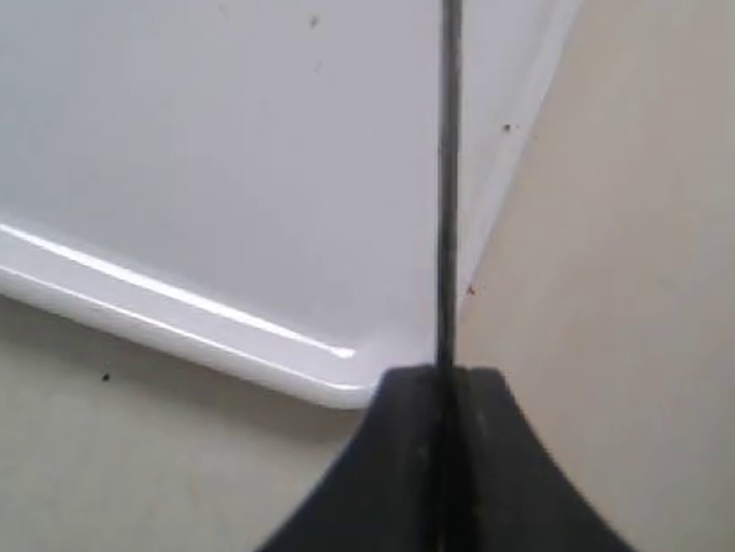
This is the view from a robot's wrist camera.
Query: Distance of the point at (262, 275) from the lens? Answer in centimeters.
Result: 26.1
Query: Need depth of the point at (700, 374) from the camera. Answer in centimeters.
Result: 30.5
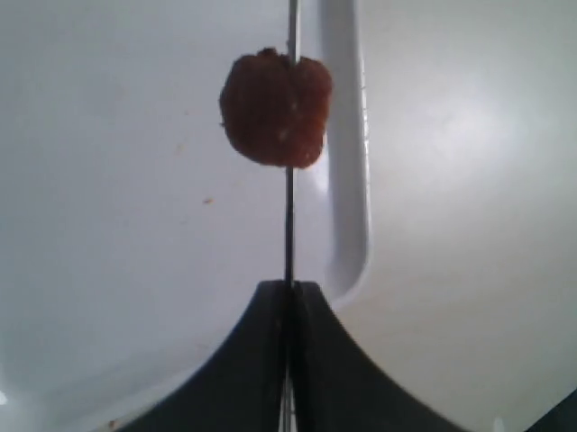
Query: Distance of the point at (50, 334) from the lens? Answer in centimeters.
Result: 16.0
Query: Need depth of the point at (151, 301) from the camera. Answer in centimeters.
Result: 18.0
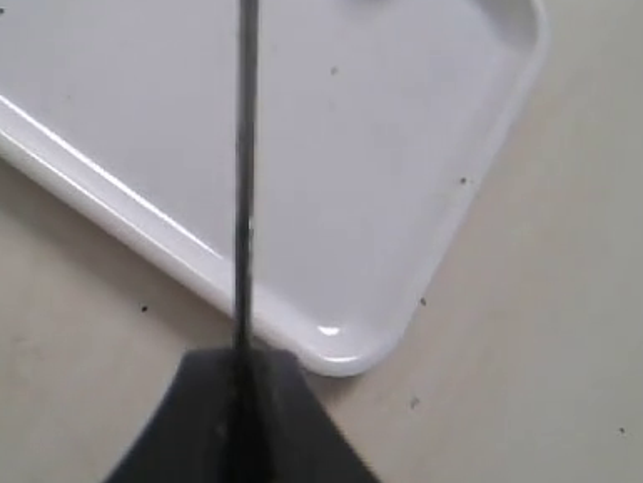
Query: Distance of the point at (587, 129) from the lens? Answer in centimeters.
Result: 37.8
Query: Need depth of the point at (166, 259) from the camera. Answer in centimeters.
Result: 27.4
